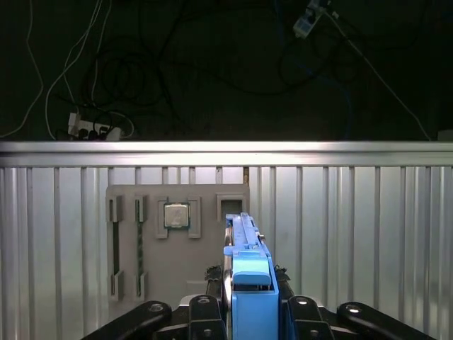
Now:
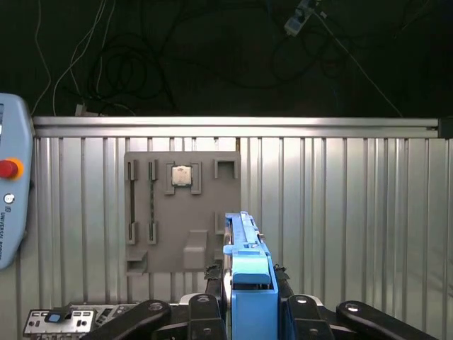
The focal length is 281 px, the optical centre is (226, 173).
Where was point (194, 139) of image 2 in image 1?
[192, 168]
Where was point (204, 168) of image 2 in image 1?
[204, 206]
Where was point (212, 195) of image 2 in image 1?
[214, 238]
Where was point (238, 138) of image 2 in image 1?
[246, 167]
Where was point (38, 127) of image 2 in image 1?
[3, 154]
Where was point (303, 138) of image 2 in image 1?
[326, 167]
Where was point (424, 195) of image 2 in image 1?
out of view
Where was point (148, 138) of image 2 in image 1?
[136, 168]
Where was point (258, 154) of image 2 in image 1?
[271, 188]
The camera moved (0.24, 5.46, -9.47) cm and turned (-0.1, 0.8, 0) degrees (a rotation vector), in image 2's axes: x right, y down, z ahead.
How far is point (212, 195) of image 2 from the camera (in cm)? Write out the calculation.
In image 1: (214, 238)
Lens distortion: small
Without the rotation = (214, 238) rotated by (0.1, -0.8, 0) degrees = (210, 238)
Disparity in y = 238 − 195 = 43 px
Pixels from centre = 238 − 173 = 65 px
Depth = (focal length × move down − pixels from centre × move ahead) ÷ disparity = (281 × 5.46 − 65 × (-9.47)) ÷ 43 = (1534.26 − (-615.55)) ÷ 43 = 2149.81 ÷ 43 = 50.0 cm
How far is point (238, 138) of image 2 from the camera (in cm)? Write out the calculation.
In image 1: (246, 167)
Lens distortion: small
Without the rotation = (246, 167) rotated by (0.1, -0.8, 0) degrees = (242, 167)
Disparity in y = 167 − 138 = 29 px
Pixels from centre = 167 − 173 = -6 px
Depth = (focal length × move down − pixels from centre × move ahead) ÷ disparity = (281 × 5.46 − (-6) × (-9.47)) ÷ 29 = (1534.26 − 56.82) ÷ 29 = 1477.44 ÷ 29 = 50.9 cm
